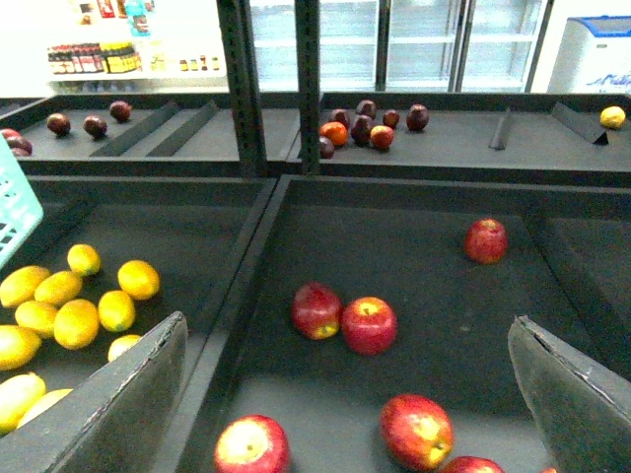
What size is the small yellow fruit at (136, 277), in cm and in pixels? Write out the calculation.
Physical span ≈ 7.9 cm
Opposite edges: (123, 264), (154, 295)
Span in pixels = √((154 - 123)² + (295 - 264)²) = 44 px
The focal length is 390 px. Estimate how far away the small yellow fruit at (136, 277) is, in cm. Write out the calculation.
Distance = focal length × physical span / span in pixels = 390 × 7.9 / 44 = 70.0 cm
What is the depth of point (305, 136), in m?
0.906
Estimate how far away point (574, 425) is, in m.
0.078
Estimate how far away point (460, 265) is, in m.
0.787
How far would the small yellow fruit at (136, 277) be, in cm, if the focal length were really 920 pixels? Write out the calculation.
Distance = focal length × physical span / span in pixels = 920 × 7.9 / 44 = 165.2 cm
